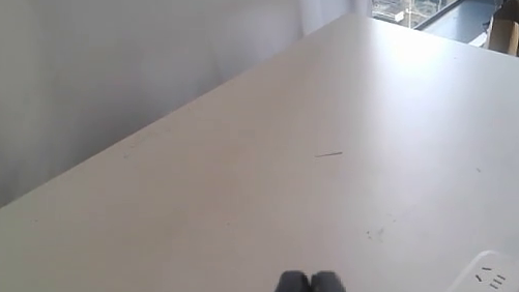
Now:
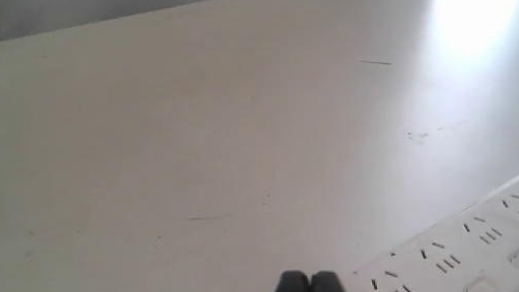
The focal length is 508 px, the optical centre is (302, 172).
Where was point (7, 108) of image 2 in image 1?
[20, 290]
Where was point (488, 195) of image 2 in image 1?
out of view
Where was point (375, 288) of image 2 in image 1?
out of view
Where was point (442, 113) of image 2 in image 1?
[394, 202]
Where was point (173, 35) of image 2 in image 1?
[146, 165]
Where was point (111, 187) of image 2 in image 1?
out of view
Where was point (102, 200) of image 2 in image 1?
out of view
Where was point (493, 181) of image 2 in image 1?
[445, 272]
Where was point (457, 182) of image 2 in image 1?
[415, 281]
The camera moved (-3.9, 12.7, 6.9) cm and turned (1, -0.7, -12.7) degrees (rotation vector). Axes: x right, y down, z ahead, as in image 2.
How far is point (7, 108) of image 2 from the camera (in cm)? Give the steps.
Match in image 1: (20, 290)
Lens distortion: small
Without the rotation = (20, 290) rotated by (-1, 0.7, 12.7) degrees = (7, 234)
Disparity in y = 234 − 108 = 126 px
Pixels from centre = 234 − 172 = 62 px
Depth = (focal length × move down − pixels from centre × move ahead) / disparity = (508 × 12.7 − 62 × 6.9) / 126 = (6451.6 − 427.8) / 126 = 6023.8 / 126 = 47.8 cm
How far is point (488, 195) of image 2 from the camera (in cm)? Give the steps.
Match in image 1: out of view, so can't triangulate
Depth ≈ 36.5 cm
